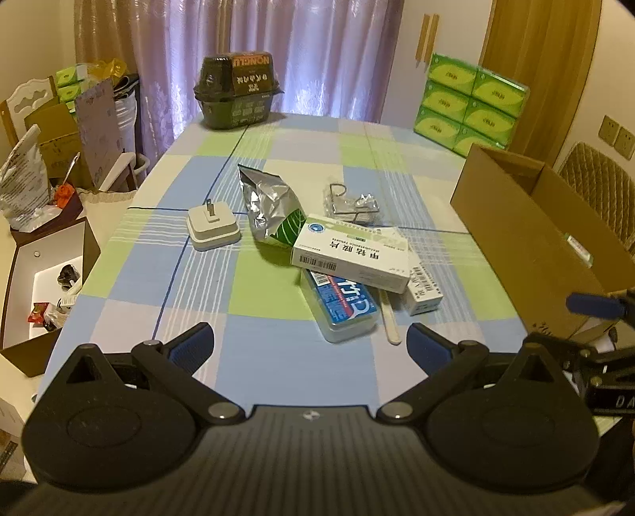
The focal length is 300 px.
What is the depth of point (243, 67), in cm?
52.6
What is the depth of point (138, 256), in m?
0.33
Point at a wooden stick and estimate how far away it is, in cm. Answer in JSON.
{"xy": [389, 317], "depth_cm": 30.8}
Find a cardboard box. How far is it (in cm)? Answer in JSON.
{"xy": [528, 237], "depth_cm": 31.3}
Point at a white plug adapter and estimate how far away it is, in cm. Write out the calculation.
Location: (212, 228)
Opposite edges: (188, 232), (235, 216)
Span in pixels = sqrt((235 - 188)^2 + (232 - 216)^2) = 50 px
Physical span ≈ 6.3 cm
Depth = focal length * physical span / span in pixels = 300 * 6.3 / 50 = 37.8 cm
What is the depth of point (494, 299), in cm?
34.9
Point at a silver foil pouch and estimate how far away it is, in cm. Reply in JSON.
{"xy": [268, 206], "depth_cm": 36.2}
